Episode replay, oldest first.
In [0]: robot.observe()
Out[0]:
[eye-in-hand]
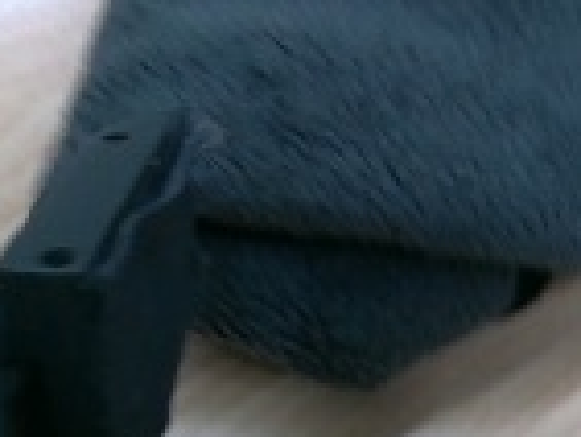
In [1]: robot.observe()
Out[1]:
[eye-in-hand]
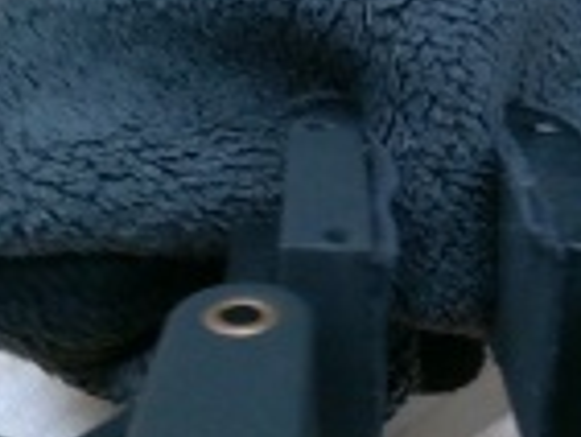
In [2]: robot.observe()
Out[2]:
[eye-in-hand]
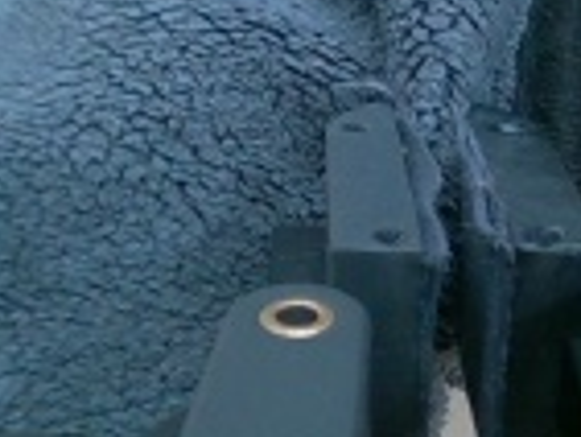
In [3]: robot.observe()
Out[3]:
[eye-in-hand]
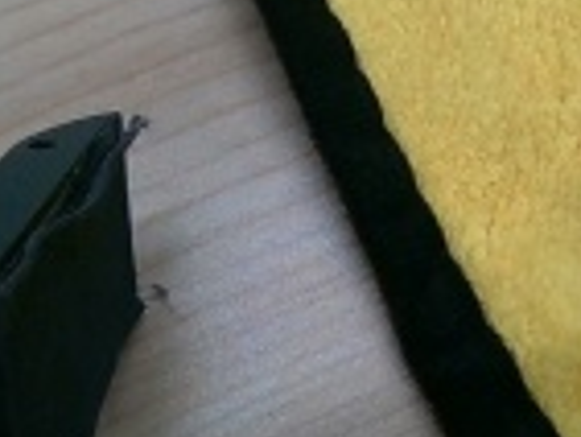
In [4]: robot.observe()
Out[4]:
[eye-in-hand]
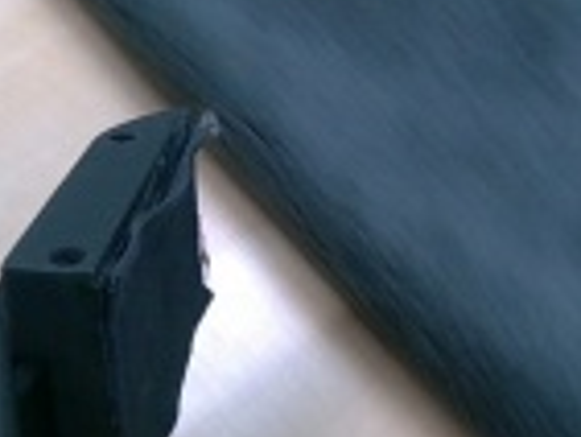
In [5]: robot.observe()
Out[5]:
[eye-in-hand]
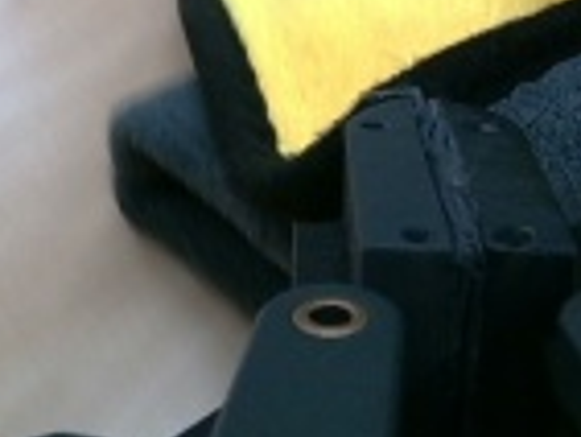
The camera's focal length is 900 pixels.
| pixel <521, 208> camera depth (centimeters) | 8.4 |
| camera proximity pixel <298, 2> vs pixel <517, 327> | pixel <517, 327> |
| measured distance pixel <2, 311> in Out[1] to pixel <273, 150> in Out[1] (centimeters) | 3.5 |
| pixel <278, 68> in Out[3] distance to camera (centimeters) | 12.1 |
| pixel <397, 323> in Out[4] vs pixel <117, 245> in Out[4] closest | pixel <117, 245> in Out[4] |
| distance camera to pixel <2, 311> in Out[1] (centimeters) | 10.1 |
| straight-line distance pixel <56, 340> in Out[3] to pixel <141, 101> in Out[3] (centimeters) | 5.1 |
